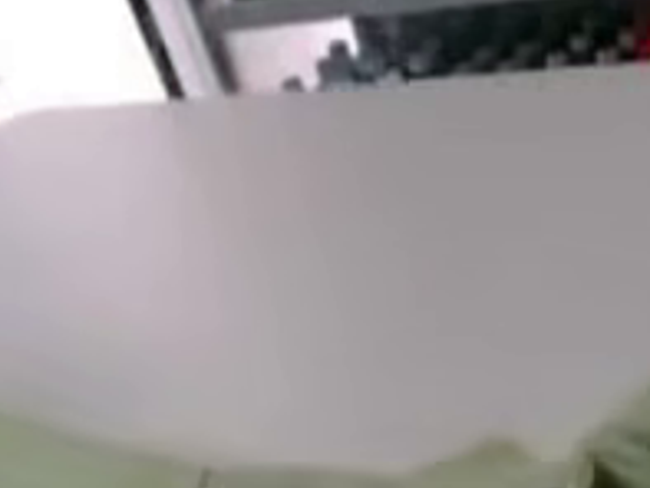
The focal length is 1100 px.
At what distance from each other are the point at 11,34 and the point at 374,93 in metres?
2.409

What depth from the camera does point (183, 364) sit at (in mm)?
509

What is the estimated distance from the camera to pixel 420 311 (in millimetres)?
474

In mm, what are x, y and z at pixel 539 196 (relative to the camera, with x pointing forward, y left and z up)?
(531, -106, 24)

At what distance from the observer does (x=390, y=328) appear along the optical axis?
0.472 m

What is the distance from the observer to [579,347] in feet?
1.327

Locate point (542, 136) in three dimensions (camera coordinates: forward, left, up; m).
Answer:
(0.591, -0.120, 0.059)

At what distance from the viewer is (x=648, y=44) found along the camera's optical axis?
4.118 ft

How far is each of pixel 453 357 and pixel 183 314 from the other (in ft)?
0.559

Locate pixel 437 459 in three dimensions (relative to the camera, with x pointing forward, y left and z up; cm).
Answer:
(37.5, -3.9, -7.5)

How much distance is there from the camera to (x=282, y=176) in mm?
677

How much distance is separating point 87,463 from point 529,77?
40.3 centimetres

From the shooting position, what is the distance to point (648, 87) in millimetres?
603

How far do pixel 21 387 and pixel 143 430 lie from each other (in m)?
0.101

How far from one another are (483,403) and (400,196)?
0.211 meters

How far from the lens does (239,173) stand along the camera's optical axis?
2.331ft

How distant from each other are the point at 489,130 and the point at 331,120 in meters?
0.143

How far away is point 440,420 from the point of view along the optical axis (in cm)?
39.9
